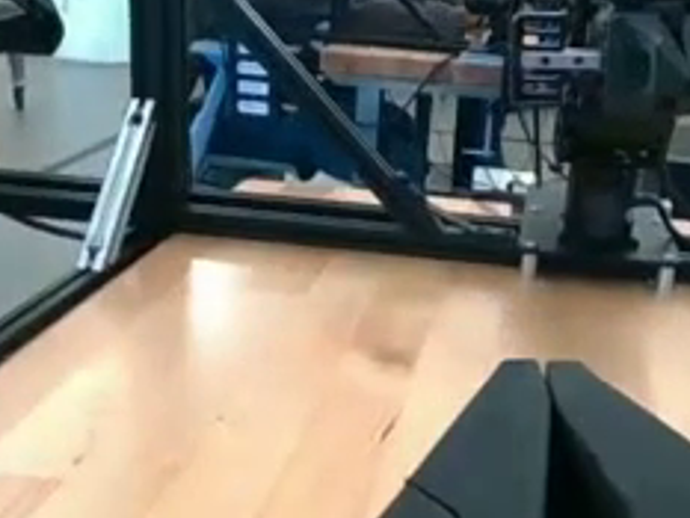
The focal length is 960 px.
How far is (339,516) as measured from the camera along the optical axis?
1.421ft

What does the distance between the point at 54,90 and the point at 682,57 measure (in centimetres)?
529.3

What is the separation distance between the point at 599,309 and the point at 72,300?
1.218 feet

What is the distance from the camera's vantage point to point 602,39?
2.161 ft

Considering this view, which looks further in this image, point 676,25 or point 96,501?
point 676,25

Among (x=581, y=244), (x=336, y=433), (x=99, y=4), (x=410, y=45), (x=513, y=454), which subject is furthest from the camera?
(x=99, y=4)

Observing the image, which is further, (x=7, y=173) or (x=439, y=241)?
(x=7, y=173)

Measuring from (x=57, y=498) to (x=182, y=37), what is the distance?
1.456 feet

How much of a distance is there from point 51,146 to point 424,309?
414.7 cm

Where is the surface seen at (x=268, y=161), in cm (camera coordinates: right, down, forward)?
(-19.4, -25.7, 257.7)

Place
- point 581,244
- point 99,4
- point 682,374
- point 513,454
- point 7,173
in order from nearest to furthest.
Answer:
1. point 513,454
2. point 682,374
3. point 581,244
4. point 7,173
5. point 99,4

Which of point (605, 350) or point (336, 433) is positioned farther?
point (605, 350)

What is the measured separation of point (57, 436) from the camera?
50.2cm

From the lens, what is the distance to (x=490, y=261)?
77.8 centimetres

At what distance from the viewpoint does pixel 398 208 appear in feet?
2.58

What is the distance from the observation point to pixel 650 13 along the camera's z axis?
640 mm

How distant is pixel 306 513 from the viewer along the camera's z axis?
17.16 inches

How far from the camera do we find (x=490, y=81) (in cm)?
204.7

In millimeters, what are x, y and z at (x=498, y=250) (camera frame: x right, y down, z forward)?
(127, -7, 775)

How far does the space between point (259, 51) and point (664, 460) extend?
72.1cm

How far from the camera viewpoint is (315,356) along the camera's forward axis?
599 mm

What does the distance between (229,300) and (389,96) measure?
59.74 inches

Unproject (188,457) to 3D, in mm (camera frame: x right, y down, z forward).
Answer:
(-75, 97, 481)
